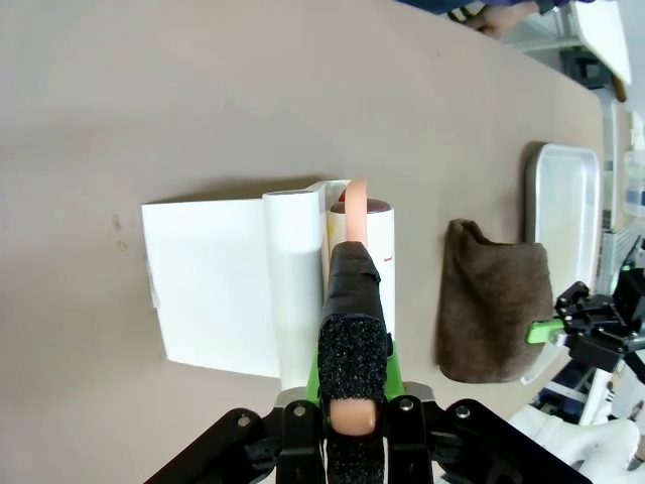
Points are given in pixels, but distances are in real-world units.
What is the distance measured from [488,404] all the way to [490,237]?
26.8 cm

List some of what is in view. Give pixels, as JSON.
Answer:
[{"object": "roll", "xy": [385, 275]}]

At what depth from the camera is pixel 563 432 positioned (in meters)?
0.64

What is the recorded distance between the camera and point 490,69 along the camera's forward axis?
0.36 meters

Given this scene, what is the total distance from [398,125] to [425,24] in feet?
0.37

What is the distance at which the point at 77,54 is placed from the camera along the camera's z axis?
0.16 m

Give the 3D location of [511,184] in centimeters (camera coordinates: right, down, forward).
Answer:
(23.3, -7.8, 40.7)

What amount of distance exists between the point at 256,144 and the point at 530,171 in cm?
35.6

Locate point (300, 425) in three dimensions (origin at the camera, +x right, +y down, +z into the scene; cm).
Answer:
(-0.6, 4.9, 9.3)

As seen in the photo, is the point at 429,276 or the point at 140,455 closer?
the point at 140,455

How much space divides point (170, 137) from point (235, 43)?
3.02 inches

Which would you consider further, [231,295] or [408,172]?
[408,172]

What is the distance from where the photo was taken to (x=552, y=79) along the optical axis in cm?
45.2

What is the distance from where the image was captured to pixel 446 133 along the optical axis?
12.99 inches

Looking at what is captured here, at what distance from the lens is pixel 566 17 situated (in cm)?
74.7

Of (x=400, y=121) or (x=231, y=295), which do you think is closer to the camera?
(x=231, y=295)

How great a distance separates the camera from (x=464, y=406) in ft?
0.32

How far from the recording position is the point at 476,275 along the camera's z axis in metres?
0.34
